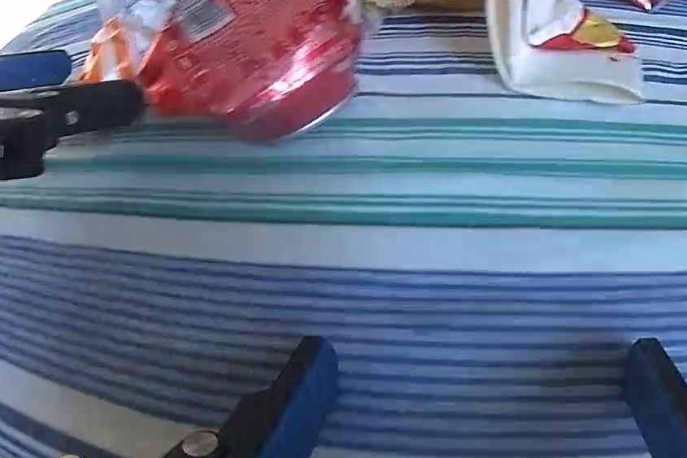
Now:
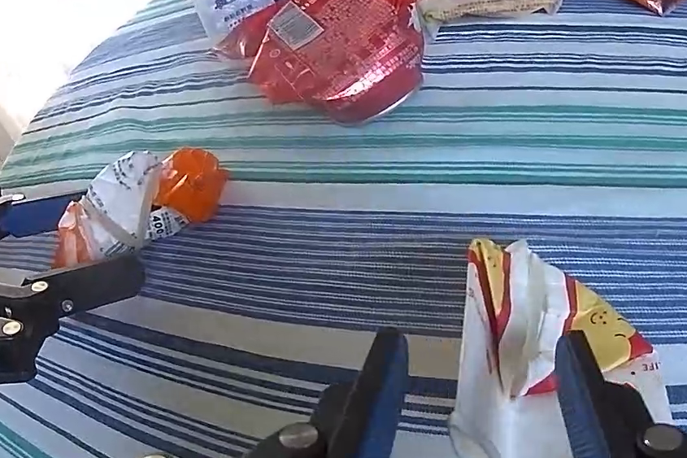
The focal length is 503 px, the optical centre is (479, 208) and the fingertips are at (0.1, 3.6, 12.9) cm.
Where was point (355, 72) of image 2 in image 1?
[266, 76]
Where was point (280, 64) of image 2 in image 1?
[175, 61]
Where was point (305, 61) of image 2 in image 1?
[205, 58]
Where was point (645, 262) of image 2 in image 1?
[658, 326]
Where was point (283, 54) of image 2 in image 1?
[180, 48]
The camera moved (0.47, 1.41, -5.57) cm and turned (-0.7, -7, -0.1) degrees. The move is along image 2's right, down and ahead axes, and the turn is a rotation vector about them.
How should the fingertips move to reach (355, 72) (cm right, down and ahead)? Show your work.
Same point in image 1: (266, 76)
Lens distortion: too large to triangulate
Depth ≈ 22.1 cm
Right of the camera ≈ -5.7 cm
Down from the camera ≈ -6.3 cm
Offset = (right, down, depth) - fingertips = (-5.7, -6.3, 22.1) - (0.1, 3.6, 12.9) = (-5.8, -9.9, 9.2) cm
Would closing now pinch that exact spot? no
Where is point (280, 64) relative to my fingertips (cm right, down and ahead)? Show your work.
Same point in image 1: (175, 61)
Lens distortion: too large to triangulate
Depth ≈ 22.5 cm
Right of the camera ≈ -9.7 cm
Down from the camera ≈ -7.0 cm
Offset = (right, down, depth) - fingertips = (-9.7, -7.0, 22.5) - (0.1, 3.6, 12.9) = (-9.8, -10.6, 9.6) cm
Would closing now pinch that exact spot? no
